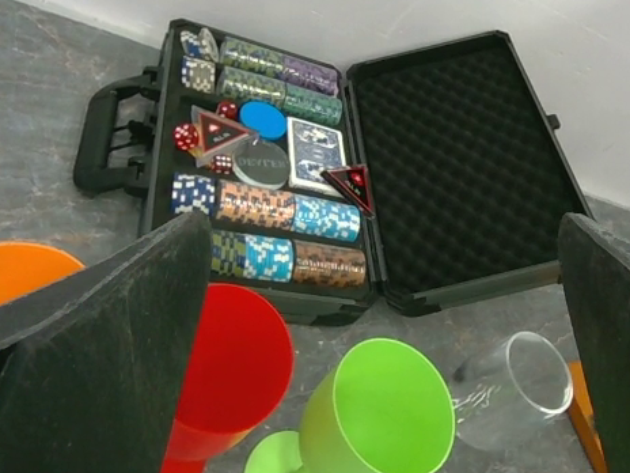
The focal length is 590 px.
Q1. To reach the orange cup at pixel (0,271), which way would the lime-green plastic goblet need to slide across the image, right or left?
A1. left

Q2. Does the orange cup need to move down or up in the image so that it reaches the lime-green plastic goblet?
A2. down

